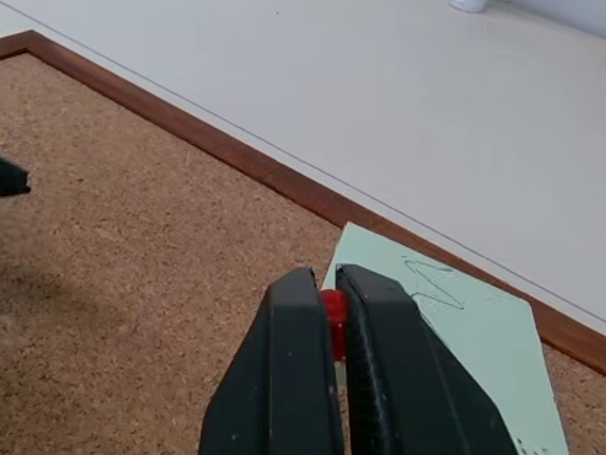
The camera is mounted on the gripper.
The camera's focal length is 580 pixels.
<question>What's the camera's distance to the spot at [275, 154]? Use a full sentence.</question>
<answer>The spot at [275, 154] is at a depth of 291 millimeters.</answer>
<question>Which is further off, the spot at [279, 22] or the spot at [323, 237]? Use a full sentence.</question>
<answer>Of the spot at [279, 22] and the spot at [323, 237], the one farther from the camera is the spot at [279, 22].</answer>
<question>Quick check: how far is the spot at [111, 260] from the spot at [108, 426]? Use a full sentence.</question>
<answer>The 3D distance between the spot at [111, 260] and the spot at [108, 426] comes to 65 millimeters.</answer>
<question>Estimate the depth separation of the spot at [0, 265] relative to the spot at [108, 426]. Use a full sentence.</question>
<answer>The difference in camera distance, the spot at [0, 265] minus the spot at [108, 426], is 35 millimeters.</answer>
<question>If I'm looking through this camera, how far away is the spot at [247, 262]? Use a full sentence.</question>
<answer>The spot at [247, 262] sits 212 millimeters from the camera.</answer>
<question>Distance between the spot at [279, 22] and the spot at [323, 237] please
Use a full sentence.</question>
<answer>Taking depth into account, the spot at [279, 22] and the spot at [323, 237] are 259 millimeters apart.</answer>
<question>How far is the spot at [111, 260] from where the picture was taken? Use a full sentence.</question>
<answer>From the viewpoint of this photo, the spot at [111, 260] is 199 millimeters away.</answer>
